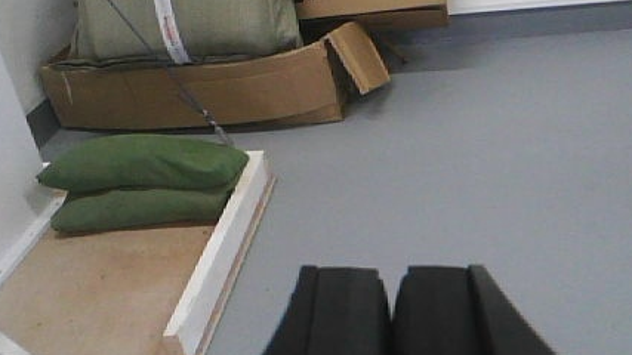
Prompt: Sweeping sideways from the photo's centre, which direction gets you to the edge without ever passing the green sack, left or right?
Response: right

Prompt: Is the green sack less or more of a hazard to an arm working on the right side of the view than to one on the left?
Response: less

